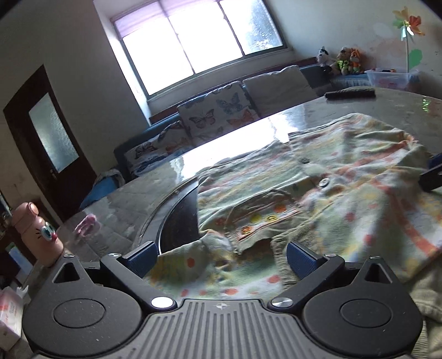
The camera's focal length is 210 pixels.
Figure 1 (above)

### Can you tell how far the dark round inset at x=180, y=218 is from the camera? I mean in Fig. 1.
About 29.1 cm.

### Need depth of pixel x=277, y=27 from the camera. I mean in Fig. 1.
About 210.1 cm.

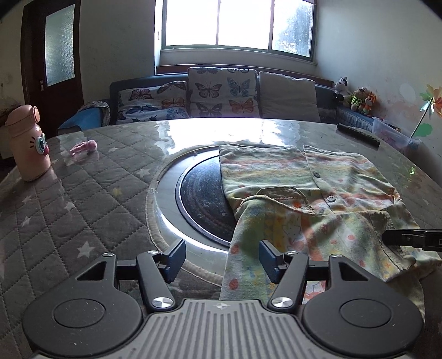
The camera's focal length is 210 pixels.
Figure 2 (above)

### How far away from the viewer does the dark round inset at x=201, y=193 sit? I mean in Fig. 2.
About 28.3 cm.

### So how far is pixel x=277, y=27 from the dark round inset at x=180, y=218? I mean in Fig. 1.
About 310.1 cm.

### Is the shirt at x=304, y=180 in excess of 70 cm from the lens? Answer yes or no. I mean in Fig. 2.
No.

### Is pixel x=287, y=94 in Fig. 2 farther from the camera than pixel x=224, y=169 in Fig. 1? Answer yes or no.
Yes.

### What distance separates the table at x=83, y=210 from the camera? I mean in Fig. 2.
About 23.3 cm.

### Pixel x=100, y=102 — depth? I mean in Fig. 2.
About 134.4 cm.

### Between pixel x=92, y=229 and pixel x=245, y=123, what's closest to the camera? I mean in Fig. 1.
Pixel x=92, y=229.

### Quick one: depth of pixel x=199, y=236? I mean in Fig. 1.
About 23.9 cm.

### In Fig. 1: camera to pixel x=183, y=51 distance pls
About 214.9 cm.

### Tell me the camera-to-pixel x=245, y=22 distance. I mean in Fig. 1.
About 206.4 cm.

